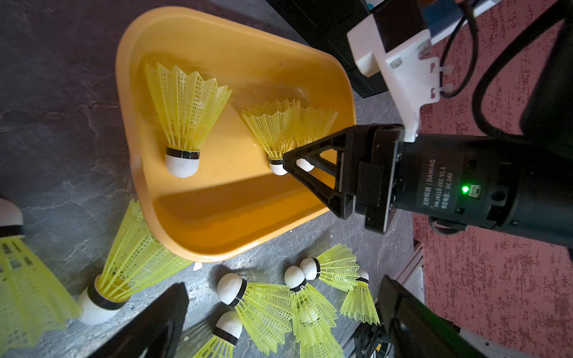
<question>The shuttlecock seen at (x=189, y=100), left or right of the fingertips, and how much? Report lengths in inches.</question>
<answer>Best guess: 2.7 inches to the left.</answer>
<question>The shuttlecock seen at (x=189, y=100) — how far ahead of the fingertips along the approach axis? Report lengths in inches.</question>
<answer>The shuttlecock seen at (x=189, y=100) is 3.6 inches ahead.</answer>
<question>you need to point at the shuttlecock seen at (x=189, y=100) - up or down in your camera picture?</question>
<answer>Head up to aim at the shuttlecock seen at (x=189, y=100).</answer>
